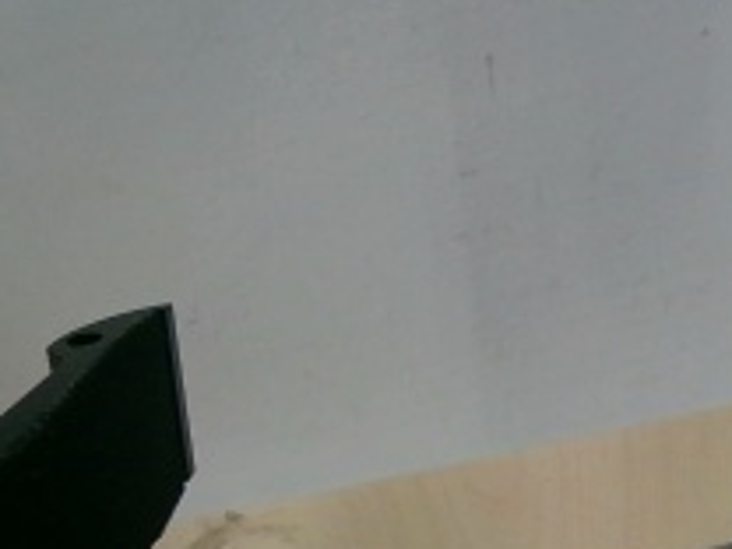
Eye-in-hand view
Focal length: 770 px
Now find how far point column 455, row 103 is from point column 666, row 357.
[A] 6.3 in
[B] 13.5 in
[A] 6.3 in
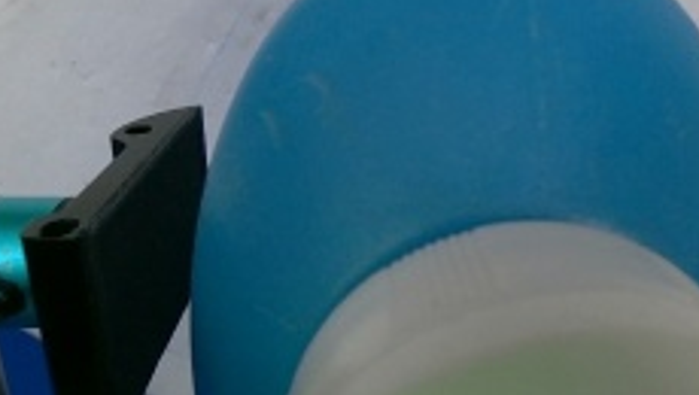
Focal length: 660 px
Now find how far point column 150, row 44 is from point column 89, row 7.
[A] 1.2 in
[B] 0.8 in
[B] 0.8 in
